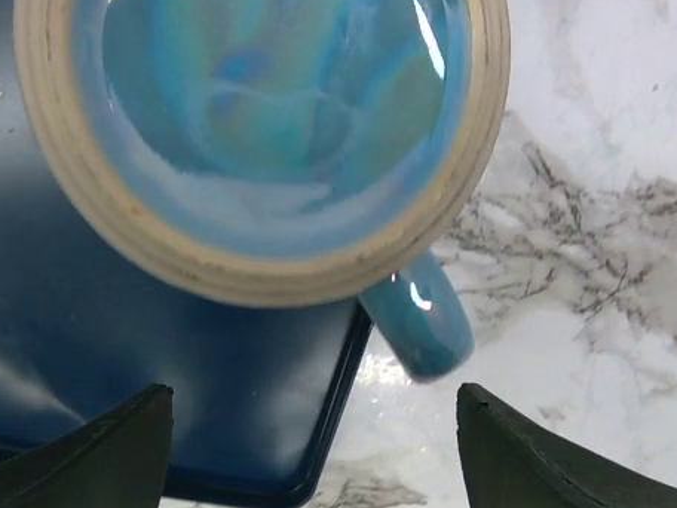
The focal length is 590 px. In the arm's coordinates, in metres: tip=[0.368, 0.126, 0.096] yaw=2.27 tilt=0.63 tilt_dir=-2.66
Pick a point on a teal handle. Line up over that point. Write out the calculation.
Teal handle: pixel (416, 309)
Going straight down, the gripper lands at: (289, 322)
Gap right in the picture: about 0.022 m
Gap up in the picture: about 0.026 m
Picture right, in the arm's axes = (cos(yaw), sin(yaw)) = (cos(2.27), sin(2.27)) = (-0.644, 0.765)
Picture up, in the arm's axes = (-sin(yaw), cos(yaw)) = (-0.765, -0.644)
Move = gap right * picture right + gap up * picture up = 0.022 * (-0.644, 0.765) + 0.026 * (-0.765, -0.644) = (-0.034, 0.000) m
New position = tip + move = (0.368, 0.126) + (-0.034, 0.000) = (0.334, 0.126) m
Distance to move = sqrt((-0.034)^2 + 0.000^2) = 0.034 m
Already lined up (within 0.02 m)? 0.034 >= 0.02, so no
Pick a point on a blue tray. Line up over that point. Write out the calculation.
Blue tray: pixel (8, 326)
Going straight down, the gripper lands at: (289, 322)
Gap right in the picture: about -0.101 m
Gap up in the picture: about 0.004 m
Picture right, in the arm's axes = (cos(yaw), sin(yaw)) = (cos(2.27), sin(2.27)) = (-0.644, 0.765)
Picture up, in the arm's axes = (-sin(yaw), cos(yaw)) = (-0.765, -0.644)
Move = gap right * picture right + gap up * picture up = -0.101 * (-0.644, 0.765) + 0.004 * (-0.765, -0.644) = (0.062, -0.080) m
New position = tip + move = (0.368, 0.126) + (0.062, -0.080) = (0.430, 0.046) m
Distance to move = sqrt(0.062^2 + (-0.080)^2) = 0.101 m
Already lined up (within 0.02 m)? 0.101 >= 0.02, so no
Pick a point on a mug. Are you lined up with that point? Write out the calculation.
Mug: pixel (270, 131)
Going straight down, the gripper lands at: (289, 322)
Gap right in the picture: about -0.010 m
Gap up in the picture: about 0.062 m
Picture right, in the arm's axes = (cos(yaw), sin(yaw)) = (cos(2.27), sin(2.27)) = (-0.644, 0.765)
Picture up, in the arm's axes = (-sin(yaw), cos(yaw)) = (-0.765, -0.644)
Move = gap right * picture right + gap up * picture up = -0.010 * (-0.644, 0.765) + 0.062 * (-0.765, -0.644) = (-0.041, -0.048) m
New position = tip + move = (0.368, 0.126) + (-0.041, -0.048) = (0.327, 0.078) m
Distance to move = sqrt((-0.041)^2 + (-0.048)^2) = 0.063 m
Lined up (within 0.02 m)? 0.063 >= 0.02, so no
